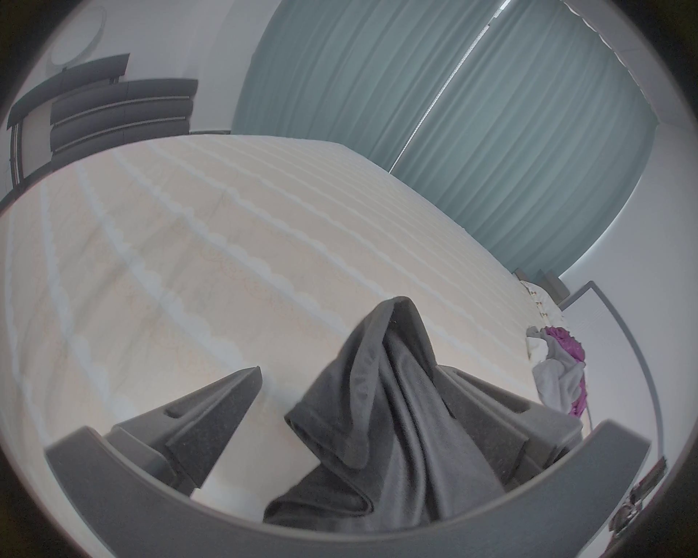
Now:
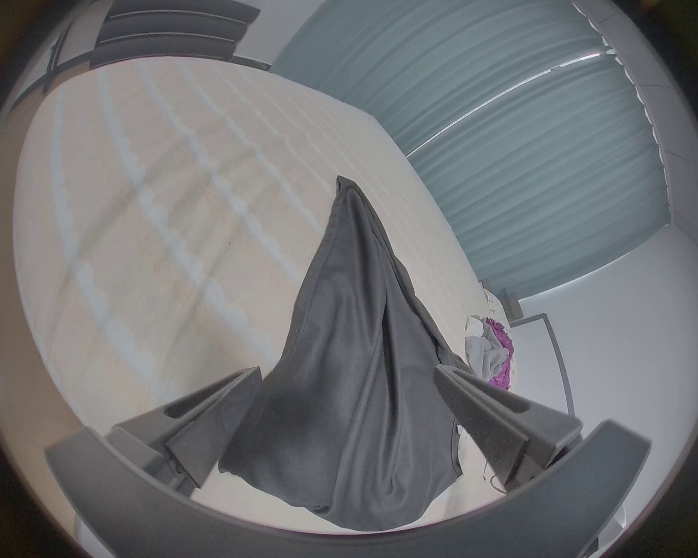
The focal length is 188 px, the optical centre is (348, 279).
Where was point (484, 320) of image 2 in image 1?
[545, 333]
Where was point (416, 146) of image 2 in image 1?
[396, 155]
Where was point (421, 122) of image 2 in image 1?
[392, 130]
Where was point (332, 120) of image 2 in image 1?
[281, 158]
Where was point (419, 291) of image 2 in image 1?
[465, 362]
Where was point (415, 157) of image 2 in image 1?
[399, 167]
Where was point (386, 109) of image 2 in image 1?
[352, 130]
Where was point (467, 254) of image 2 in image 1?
[489, 249]
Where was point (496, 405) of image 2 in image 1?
on the gripper
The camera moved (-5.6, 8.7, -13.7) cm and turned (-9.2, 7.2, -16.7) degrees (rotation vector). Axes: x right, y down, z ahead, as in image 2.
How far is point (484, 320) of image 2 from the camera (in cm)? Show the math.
In image 1: (545, 333)
Lens distortion: too large to triangulate
Estimated depth ≈ 63.8 cm
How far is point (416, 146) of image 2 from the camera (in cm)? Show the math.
In image 1: (396, 155)
Lens distortion: too large to triangulate
Estimated depth ≈ 121.4 cm
